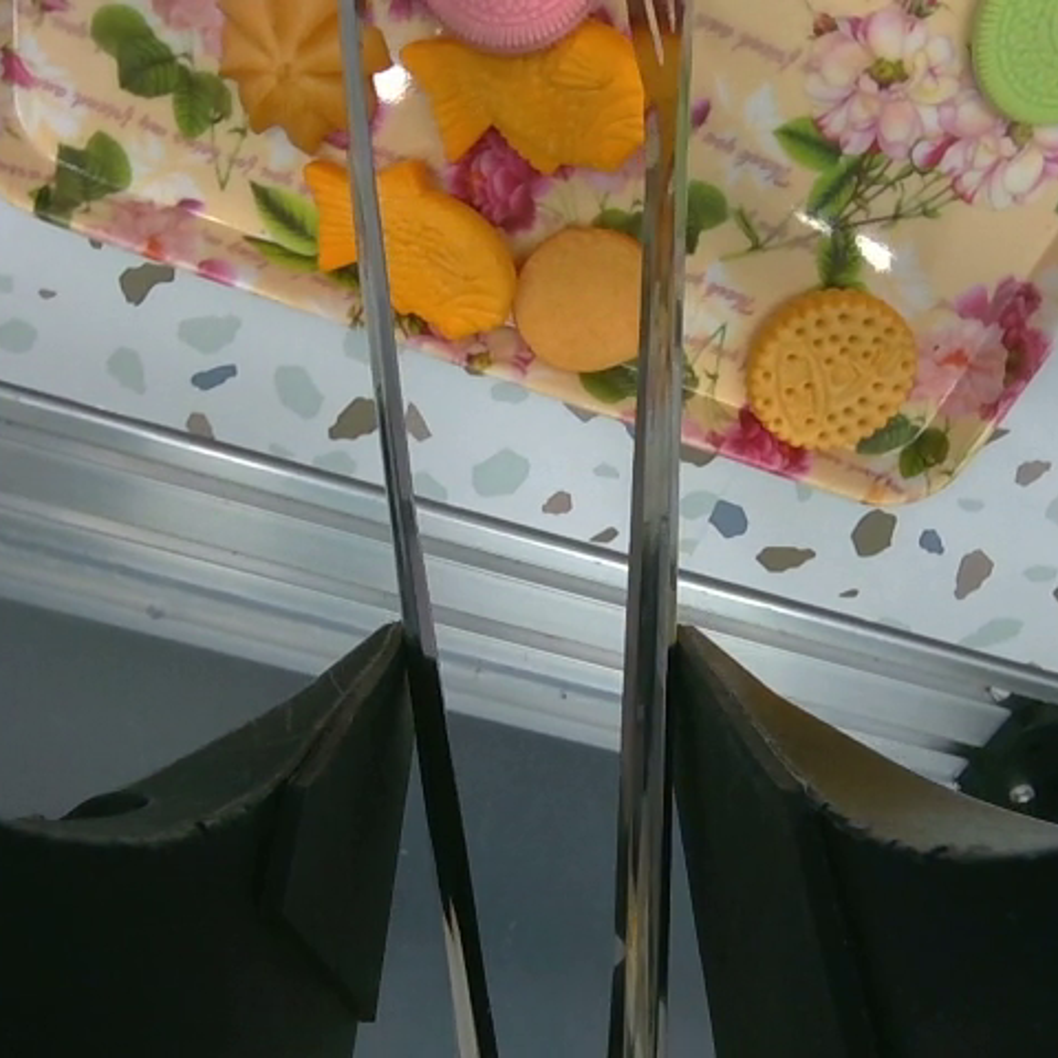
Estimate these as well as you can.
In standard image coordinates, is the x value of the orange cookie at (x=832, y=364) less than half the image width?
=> No
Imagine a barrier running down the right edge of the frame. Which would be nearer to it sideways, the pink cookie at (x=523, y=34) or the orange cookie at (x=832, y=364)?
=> The orange cookie
